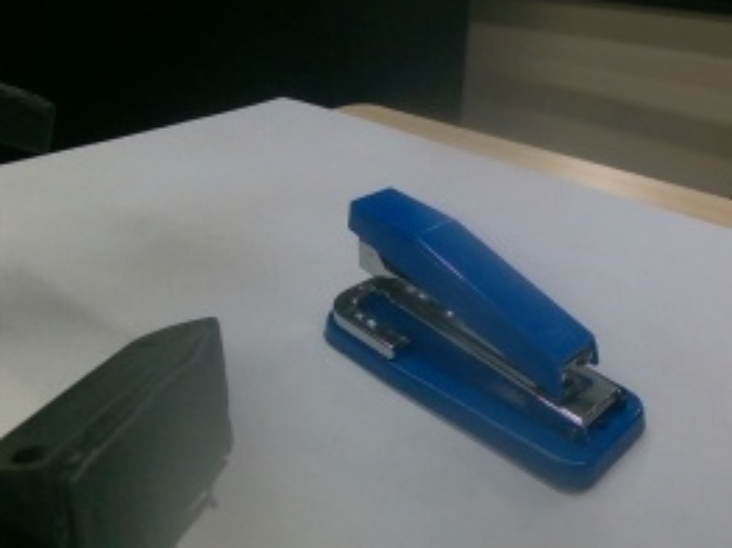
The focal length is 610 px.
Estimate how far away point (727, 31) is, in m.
1.258
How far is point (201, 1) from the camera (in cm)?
80.5
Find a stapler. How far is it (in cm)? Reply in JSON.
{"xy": [443, 324], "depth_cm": 23.1}
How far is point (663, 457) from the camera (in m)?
0.208
